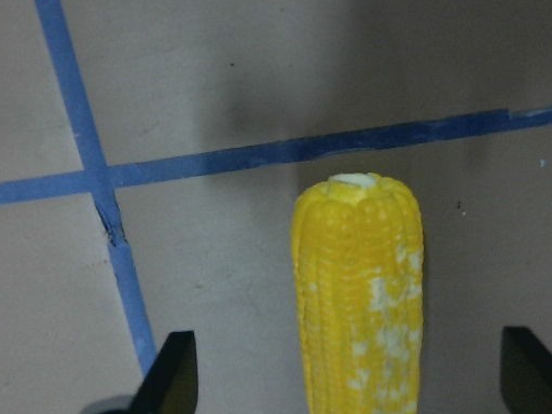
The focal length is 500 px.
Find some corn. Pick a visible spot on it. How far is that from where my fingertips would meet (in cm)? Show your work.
Where the fingertips would meet: pixel (344, 341), depth: about 16.0 cm
Corn: pixel (357, 230), depth: about 15.5 cm
Ahead = object depth - fingertip depth = 15.5 - 16.0 = -0.5 cm
Right of the fingertips: about 0.4 cm
Down from the fingertips: about -3.7 cm
Straight-line distance = sqrt(ahead^2 + right^2 + down^2) = sqrt((-0.5)^2 + 0.4^2 + (-3.7)^2) = 3.8 cm
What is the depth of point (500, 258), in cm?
20.8
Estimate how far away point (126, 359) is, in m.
0.22
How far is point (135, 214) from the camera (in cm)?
19.7
